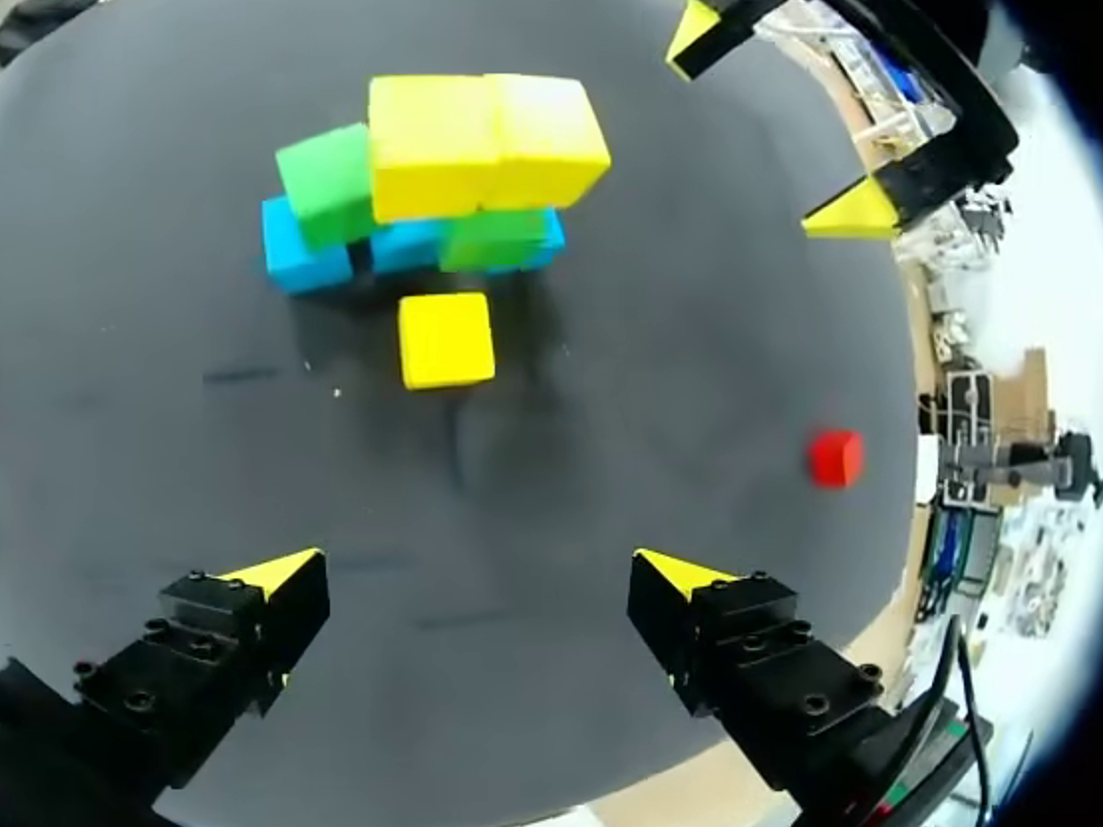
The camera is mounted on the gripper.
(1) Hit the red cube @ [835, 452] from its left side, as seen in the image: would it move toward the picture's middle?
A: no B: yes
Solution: A
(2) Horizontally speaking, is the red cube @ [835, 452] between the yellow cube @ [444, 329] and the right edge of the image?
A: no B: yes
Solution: B
